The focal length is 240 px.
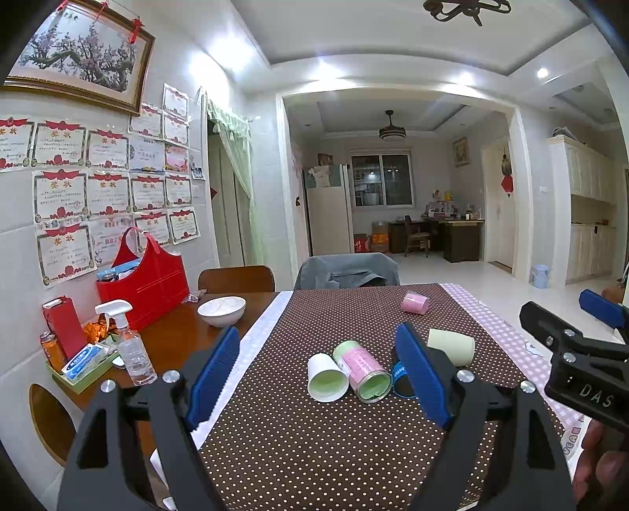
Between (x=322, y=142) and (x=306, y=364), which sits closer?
(x=306, y=364)

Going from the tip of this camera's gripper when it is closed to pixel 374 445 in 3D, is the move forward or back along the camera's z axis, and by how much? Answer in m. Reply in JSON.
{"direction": "forward", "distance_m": 0.142}

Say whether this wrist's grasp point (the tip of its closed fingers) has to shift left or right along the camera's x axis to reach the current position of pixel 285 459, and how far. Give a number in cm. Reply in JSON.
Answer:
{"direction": "left", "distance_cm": 4.5}

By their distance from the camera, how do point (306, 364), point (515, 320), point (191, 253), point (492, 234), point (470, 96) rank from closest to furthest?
1. point (306, 364)
2. point (191, 253)
3. point (515, 320)
4. point (470, 96)
5. point (492, 234)

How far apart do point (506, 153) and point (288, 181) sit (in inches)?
132.84

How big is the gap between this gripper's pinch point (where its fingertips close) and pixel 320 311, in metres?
0.667

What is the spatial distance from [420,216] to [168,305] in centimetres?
517.2

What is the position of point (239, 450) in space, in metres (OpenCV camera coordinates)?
(-0.118, 0.288, 0.277)

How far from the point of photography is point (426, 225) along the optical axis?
4607 millimetres

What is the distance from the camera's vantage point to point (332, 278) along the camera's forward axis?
1191 millimetres

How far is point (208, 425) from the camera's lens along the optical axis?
0.323 meters

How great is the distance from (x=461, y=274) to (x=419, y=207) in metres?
2.289

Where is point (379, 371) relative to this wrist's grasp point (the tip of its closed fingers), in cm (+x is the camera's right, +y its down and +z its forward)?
(10.6, 14.6, 23.6)

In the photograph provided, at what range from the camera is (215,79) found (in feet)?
5.013

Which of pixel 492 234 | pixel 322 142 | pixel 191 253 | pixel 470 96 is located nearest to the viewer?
pixel 191 253

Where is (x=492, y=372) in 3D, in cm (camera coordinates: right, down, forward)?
(36.1, 22.3, 36.0)

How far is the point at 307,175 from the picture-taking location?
390.3 centimetres

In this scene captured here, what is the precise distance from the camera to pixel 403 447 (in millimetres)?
260

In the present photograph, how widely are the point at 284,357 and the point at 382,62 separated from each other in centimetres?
267.8

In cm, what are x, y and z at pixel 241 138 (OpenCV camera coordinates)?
(-74.8, -124.9, 212.5)

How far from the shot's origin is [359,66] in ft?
6.116

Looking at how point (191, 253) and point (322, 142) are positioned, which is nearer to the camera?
point (191, 253)

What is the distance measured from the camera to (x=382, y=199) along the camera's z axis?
5031 millimetres

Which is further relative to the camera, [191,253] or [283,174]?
[283,174]

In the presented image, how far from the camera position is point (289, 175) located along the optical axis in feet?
8.609

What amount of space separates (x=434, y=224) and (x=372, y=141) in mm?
2210

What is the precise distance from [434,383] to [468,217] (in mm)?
4457
